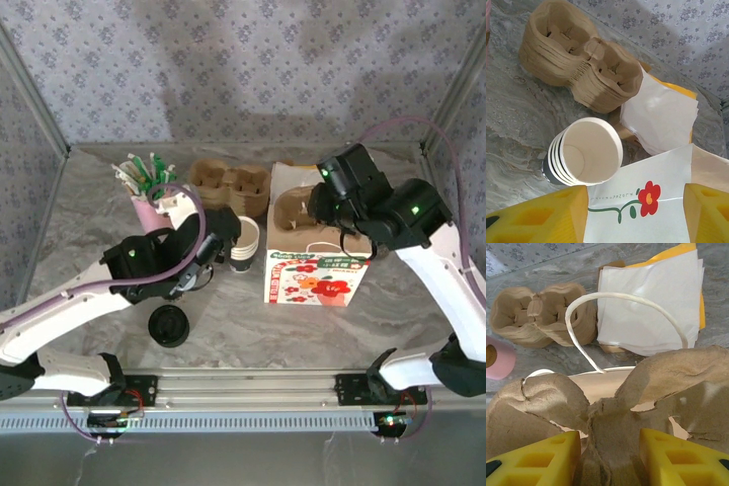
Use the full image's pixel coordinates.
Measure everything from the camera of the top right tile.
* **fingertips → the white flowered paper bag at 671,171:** 142 millimeters
